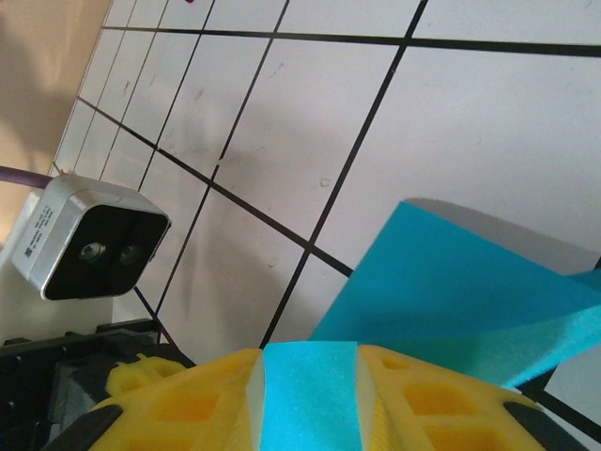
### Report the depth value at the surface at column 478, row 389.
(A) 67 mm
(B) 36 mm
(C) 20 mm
A

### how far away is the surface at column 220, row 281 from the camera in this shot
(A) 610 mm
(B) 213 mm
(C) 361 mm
B

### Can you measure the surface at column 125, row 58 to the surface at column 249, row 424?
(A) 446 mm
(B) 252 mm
A

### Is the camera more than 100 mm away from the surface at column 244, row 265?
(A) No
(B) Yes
B

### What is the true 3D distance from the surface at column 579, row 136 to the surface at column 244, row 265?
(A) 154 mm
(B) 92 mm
A

